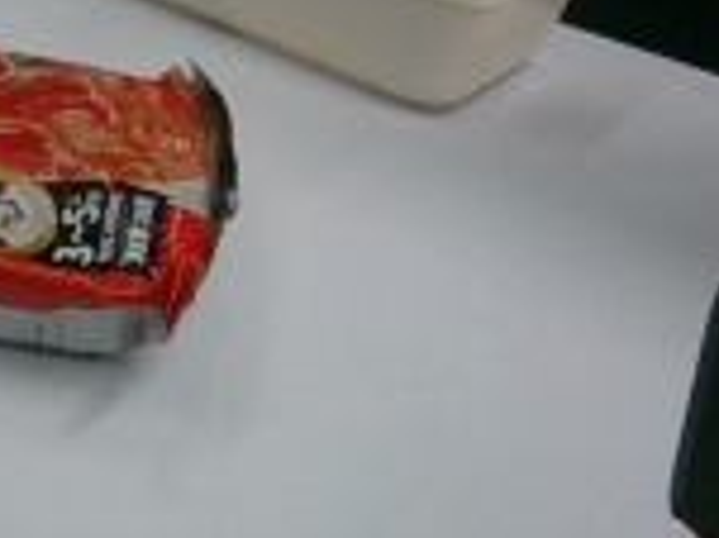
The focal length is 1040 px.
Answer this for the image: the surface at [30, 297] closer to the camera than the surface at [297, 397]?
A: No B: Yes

B: Yes

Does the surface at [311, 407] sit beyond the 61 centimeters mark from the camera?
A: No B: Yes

A: No

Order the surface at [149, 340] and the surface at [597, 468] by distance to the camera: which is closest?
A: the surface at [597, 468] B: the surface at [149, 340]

B: the surface at [149, 340]

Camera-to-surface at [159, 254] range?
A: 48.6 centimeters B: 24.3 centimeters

B: 24.3 centimeters

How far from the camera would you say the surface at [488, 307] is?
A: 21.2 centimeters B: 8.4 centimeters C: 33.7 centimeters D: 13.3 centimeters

C: 33.7 centimeters

